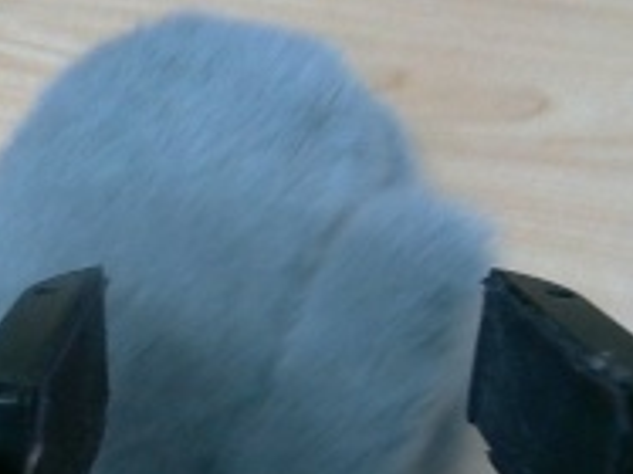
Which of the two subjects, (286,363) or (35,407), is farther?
(286,363)

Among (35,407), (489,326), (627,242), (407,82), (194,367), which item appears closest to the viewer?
(35,407)

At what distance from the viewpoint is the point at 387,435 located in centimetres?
12.3

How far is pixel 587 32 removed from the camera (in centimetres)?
24.8

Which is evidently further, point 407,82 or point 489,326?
point 407,82

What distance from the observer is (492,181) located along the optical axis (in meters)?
0.217

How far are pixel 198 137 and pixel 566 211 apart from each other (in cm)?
10.9

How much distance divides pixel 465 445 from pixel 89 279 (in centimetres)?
10.9

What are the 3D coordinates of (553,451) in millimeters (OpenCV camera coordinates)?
(26, 24, 85)

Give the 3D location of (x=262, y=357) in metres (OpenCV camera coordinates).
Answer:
(-0.010, 0.022, 0.132)

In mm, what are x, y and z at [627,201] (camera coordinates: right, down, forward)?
(83, -9, 212)

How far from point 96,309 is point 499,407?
0.055 m

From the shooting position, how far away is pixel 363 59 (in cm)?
24.5

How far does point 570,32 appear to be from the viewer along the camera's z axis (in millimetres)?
248

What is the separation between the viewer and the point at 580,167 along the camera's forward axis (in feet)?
0.718

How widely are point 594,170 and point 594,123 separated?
0.69 inches

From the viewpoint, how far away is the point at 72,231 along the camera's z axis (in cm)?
14.0

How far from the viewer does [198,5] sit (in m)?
0.263

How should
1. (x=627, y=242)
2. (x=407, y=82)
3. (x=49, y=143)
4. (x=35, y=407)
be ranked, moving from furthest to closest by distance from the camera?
(x=407, y=82) > (x=627, y=242) > (x=49, y=143) > (x=35, y=407)

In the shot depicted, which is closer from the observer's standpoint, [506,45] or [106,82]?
[106,82]

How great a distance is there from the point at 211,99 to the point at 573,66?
5.19 inches

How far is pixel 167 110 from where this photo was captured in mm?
154
